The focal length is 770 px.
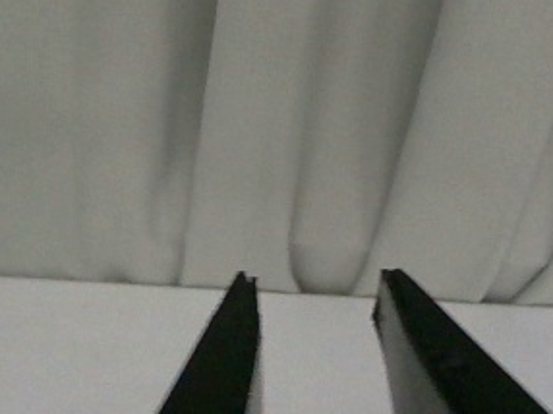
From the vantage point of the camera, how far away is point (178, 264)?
56.2cm

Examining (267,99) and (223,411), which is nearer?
(223,411)

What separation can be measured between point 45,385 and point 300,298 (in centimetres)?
19.5

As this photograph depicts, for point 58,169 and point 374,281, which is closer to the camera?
point 58,169

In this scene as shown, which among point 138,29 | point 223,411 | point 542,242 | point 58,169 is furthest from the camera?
point 542,242

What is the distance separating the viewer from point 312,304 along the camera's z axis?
0.587 meters

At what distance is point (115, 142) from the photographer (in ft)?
1.549

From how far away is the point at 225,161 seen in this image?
474 millimetres

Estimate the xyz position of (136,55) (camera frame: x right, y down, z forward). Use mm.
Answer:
(-80, -87, 431)

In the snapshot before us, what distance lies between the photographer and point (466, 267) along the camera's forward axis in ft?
1.822

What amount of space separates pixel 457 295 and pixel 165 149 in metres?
0.244

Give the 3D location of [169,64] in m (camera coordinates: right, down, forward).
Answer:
(-0.063, -0.083, 0.442)

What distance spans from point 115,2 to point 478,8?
195 mm

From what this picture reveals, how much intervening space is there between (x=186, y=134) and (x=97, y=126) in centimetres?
5.6

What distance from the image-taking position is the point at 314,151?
19.12 inches

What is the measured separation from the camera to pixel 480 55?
0.422 m

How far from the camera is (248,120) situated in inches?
17.72

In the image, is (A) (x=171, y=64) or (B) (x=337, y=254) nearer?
(A) (x=171, y=64)

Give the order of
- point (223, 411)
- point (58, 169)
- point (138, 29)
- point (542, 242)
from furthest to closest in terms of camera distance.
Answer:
1. point (542, 242)
2. point (58, 169)
3. point (138, 29)
4. point (223, 411)

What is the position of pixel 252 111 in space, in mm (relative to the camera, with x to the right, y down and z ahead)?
(-14, -56, 444)

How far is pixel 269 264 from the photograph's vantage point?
555 millimetres

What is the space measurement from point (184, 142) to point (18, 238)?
0.476ft

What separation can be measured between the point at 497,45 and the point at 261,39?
0.128m
